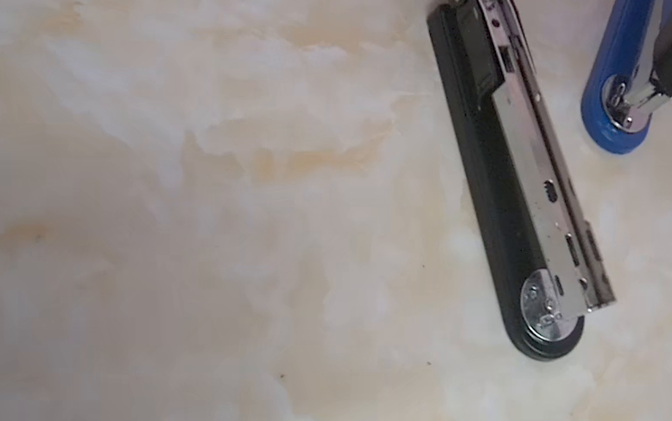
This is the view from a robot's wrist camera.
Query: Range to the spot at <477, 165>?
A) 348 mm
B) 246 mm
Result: B)
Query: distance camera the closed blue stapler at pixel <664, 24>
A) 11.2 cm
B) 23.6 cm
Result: B)
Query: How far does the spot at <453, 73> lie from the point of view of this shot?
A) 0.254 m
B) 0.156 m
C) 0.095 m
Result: A)
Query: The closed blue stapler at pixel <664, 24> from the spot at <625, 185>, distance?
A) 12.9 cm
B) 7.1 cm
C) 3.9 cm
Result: B)
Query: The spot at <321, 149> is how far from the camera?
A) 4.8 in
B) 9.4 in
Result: B)
